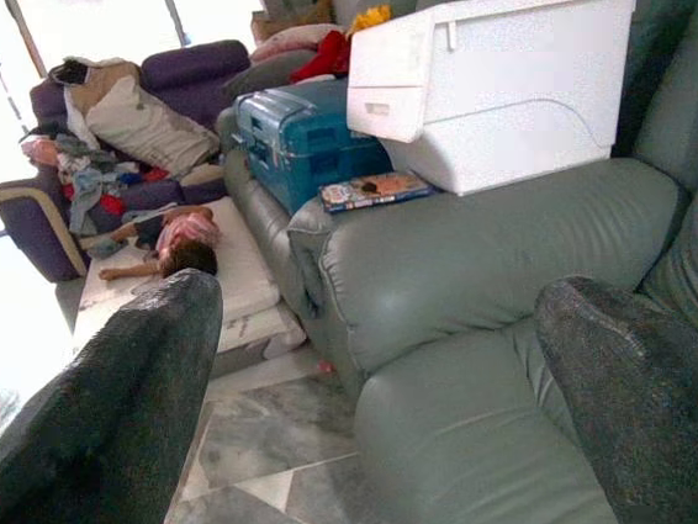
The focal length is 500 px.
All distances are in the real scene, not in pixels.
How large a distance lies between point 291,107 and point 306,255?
0.35 m

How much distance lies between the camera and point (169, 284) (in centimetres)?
9.2

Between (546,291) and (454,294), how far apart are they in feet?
2.05

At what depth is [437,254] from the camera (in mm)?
725

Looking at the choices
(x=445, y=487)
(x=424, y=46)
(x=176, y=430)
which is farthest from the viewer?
(x=424, y=46)

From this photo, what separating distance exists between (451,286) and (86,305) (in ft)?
3.84

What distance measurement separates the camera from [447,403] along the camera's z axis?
62.5cm

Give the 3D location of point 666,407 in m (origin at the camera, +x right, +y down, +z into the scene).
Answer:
(0.041, 0.019, 0.065)

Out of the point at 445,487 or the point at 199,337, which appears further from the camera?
the point at 445,487

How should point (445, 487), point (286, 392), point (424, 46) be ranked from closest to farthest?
1. point (445, 487)
2. point (424, 46)
3. point (286, 392)

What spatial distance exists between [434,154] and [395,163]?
216 millimetres

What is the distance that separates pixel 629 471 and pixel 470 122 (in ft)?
2.50

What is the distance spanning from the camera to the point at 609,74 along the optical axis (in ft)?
2.72

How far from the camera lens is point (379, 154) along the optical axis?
109.0 centimetres

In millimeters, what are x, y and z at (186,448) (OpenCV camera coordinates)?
(-27, 31, 82)

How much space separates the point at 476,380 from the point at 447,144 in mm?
361

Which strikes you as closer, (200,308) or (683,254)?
(200,308)

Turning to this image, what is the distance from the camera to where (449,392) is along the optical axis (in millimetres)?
638

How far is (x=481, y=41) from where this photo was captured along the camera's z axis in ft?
2.41

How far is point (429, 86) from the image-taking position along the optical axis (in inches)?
29.30

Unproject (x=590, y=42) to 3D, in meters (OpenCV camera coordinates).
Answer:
(0.378, -0.345, 0.794)

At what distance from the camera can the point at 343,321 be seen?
0.71 m

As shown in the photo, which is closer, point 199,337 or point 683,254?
point 199,337
